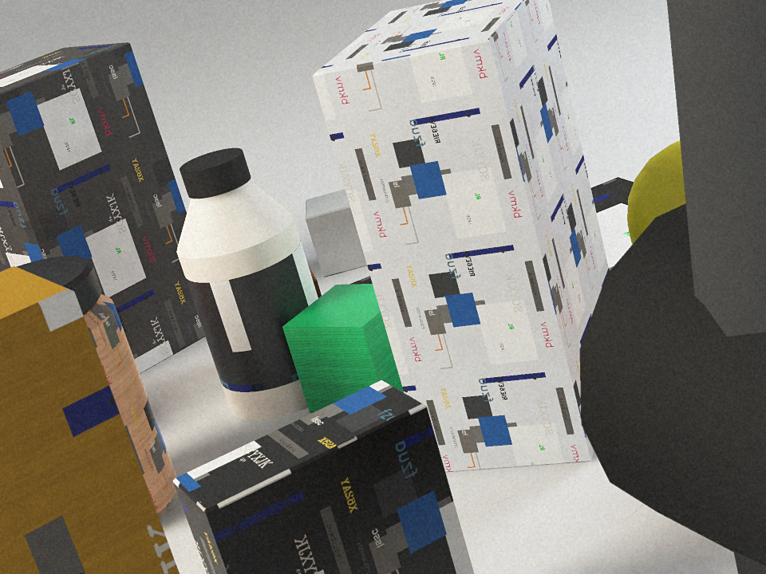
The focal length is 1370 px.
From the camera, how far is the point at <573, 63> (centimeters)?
roughly 112.8 centimeters
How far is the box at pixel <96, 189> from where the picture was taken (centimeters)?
roughly 70.9 centimeters
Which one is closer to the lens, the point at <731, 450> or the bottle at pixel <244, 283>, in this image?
the point at <731, 450>
